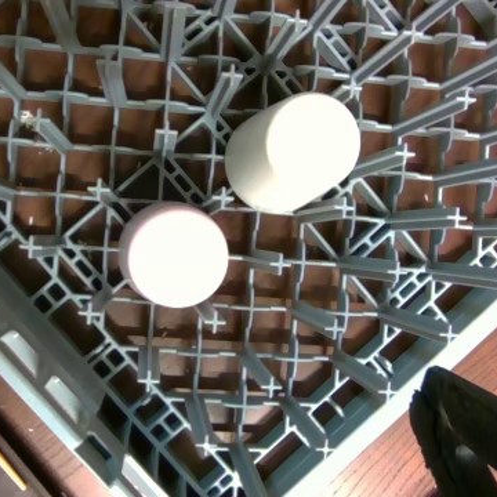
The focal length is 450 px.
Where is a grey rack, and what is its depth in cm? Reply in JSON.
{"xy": [434, 262], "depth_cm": 35.6}
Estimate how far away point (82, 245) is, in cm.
33.6
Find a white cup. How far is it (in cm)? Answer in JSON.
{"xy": [293, 147], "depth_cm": 25.8}
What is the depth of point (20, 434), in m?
0.353
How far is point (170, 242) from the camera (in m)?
0.250
